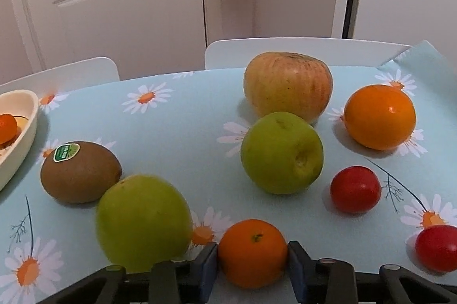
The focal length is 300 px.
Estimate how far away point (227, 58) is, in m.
0.311
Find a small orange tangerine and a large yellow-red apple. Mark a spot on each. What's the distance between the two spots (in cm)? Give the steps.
Small orange tangerine: at (253, 252), depth ≈ 13.3 cm
Large yellow-red apple: at (287, 86), depth ≈ 20.6 cm
Offset in the image plane ≈ 10.6 cm
Depth offset = 20.6 − 13.3 = 7.3 cm
Total distance = √(offset in the image plane² + depth offset²) = √(10.6² + 7.3²) = 12.9 cm
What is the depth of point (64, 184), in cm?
16.9
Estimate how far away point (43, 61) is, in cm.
98.6
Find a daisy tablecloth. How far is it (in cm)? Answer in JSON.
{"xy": [179, 122], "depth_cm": 25.4}
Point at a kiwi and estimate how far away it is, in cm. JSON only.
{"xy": [81, 172], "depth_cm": 17.1}
